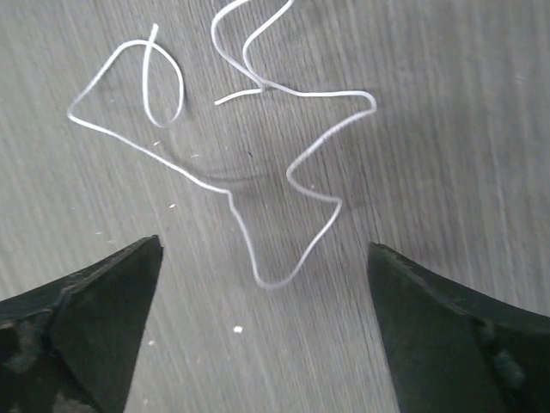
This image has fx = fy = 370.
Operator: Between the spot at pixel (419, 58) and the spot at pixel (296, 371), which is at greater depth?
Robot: Of the spot at pixel (419, 58) and the spot at pixel (296, 371), the camera is farther from the spot at pixel (296, 371).
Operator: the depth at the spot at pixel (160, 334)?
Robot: The camera depth at the spot at pixel (160, 334) is 231 mm.
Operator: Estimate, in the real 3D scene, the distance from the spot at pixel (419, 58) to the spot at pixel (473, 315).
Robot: The actual distance between the spot at pixel (419, 58) and the spot at pixel (473, 315) is close to 118 mm.
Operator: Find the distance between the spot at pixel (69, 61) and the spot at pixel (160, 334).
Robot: In the real scene, the spot at pixel (69, 61) and the spot at pixel (160, 334) are separated by 166 mm, point to point.
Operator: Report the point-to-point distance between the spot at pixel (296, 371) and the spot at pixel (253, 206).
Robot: Straight-line distance, the spot at pixel (296, 371) to the spot at pixel (253, 206): 100 mm.
